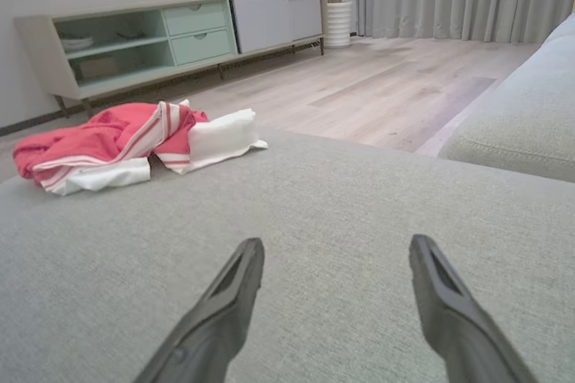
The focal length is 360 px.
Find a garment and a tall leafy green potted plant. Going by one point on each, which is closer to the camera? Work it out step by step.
Garment: pixel (88, 156), depth: about 37.3 cm
Tall leafy green potted plant: pixel (339, 8), depth: about 306.5 cm
Depths: 37.3 < 306.5
Closer: garment
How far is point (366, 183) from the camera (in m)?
0.342
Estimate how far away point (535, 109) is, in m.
0.568
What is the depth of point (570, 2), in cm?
278.9
